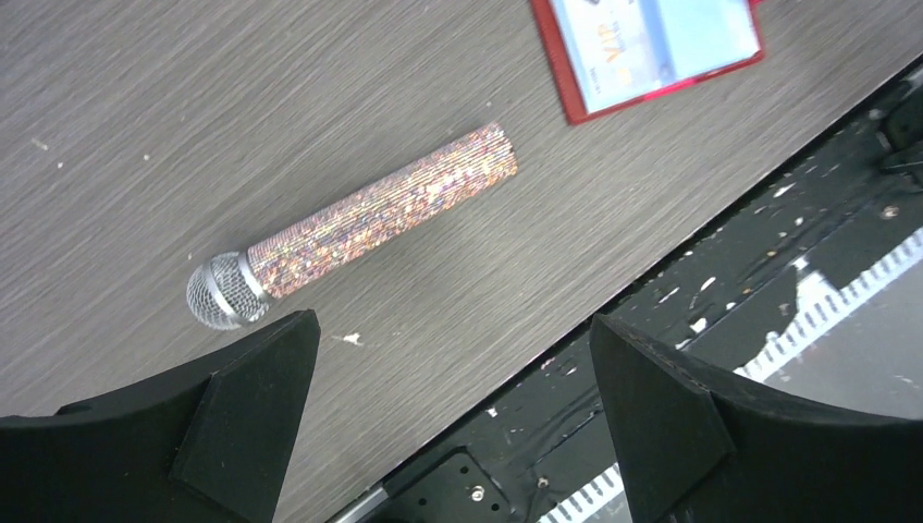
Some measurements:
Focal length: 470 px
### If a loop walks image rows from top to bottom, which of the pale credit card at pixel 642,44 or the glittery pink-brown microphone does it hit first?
the pale credit card

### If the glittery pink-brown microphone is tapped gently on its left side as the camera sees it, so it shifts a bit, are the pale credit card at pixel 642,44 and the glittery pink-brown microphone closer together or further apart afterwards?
closer together

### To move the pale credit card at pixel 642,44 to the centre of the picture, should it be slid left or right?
left

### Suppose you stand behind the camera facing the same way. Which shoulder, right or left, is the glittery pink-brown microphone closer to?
left

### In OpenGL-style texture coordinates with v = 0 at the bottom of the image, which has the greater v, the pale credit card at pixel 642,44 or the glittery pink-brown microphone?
the pale credit card

